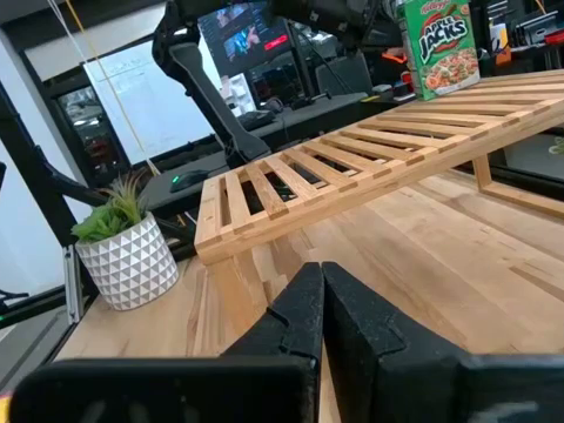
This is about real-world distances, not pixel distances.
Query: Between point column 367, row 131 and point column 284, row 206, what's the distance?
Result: I get 8.3 inches.
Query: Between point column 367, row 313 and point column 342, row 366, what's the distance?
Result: I get 0.6 inches.
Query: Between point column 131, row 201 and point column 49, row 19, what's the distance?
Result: I get 121.1 inches.
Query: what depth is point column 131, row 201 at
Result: Its depth is about 25.0 inches.
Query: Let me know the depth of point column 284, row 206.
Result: 11.1 inches from the camera.
